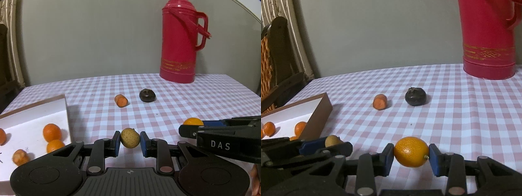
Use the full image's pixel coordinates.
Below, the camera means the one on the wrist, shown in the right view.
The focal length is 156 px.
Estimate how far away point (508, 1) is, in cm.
22.5
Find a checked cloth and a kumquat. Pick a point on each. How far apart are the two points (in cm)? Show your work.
Checked cloth: at (498, 125), depth: about 21.2 cm
Kumquat: at (411, 151), depth: about 12.8 cm
Difference in the image plane: about 13.6 cm
Depth difference = 21.2 - 12.8 = 8.4 cm
Distance = sqrt(difference in the image plane^2 + depth difference^2) = sqrt(13.6^2 + 8.4^2) = 16.0 cm
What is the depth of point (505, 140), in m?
0.18
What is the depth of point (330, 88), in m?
0.48
